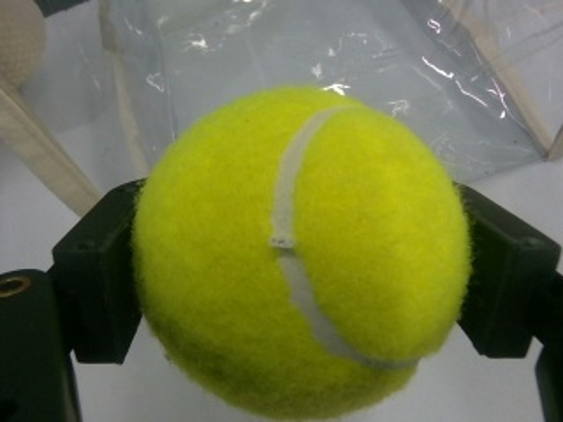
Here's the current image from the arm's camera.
How far from the spot at [44, 169] is the yellow tennis ball at [301, 252]? Answer in a sentence. Answer: The actual distance between the yellow tennis ball at [301, 252] and the spot at [44, 169] is close to 95 millimeters.
From this vantage point, how far off is the yellow tennis ball at [301, 252]? Answer in a sentence. Answer: Along the camera's viewing axis, the yellow tennis ball at [301, 252] is 62 millimeters out.
Depth estimate for the spot at [556, 371], please. Answer in a sentence. Answer: The distance from the camera to the spot at [556, 371] comes out to 68 millimeters.
What's the length of the vector from the spot at [141, 340] to the spot at [396, 315]? Answer in a sentence. Answer: The vector from the spot at [141, 340] to the spot at [396, 315] has a length of 202 millimeters.
Need the farther of the spot at [396, 315] and the spot at [352, 80] from the camera. Answer in a sentence. Answer: For the spot at [396, 315] versus the spot at [352, 80], the deeper object is the spot at [352, 80].
